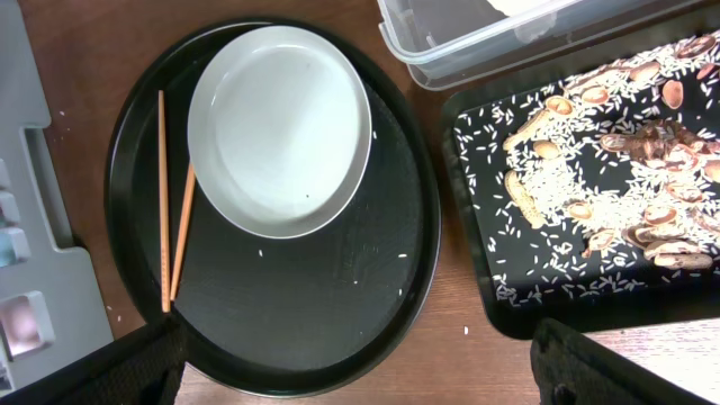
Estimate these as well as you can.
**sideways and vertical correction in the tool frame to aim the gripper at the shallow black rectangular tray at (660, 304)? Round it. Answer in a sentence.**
The in-plane displacement from the gripper axis to the shallow black rectangular tray at (660, 304) amounts to 21 cm right and 10 cm down.

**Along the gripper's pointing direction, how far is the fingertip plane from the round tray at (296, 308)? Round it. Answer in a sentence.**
Ignoring sideways offset, the round tray at (296, 308) is ahead of the fingertips along the tool axis by 21 cm.

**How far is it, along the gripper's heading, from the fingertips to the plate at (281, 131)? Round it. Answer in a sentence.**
The approach depth from the fingertips to the plate at (281, 131) is about 27 cm.

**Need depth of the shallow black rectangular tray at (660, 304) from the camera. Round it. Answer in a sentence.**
Relative to the camera, the shallow black rectangular tray at (660, 304) sits at a depth of 25 cm.

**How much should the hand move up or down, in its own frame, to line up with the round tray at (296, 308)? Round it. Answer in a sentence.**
The TCP, moving up or down in the end effector's frame to center on the round tray at (296, 308), needs to go 17 cm down.

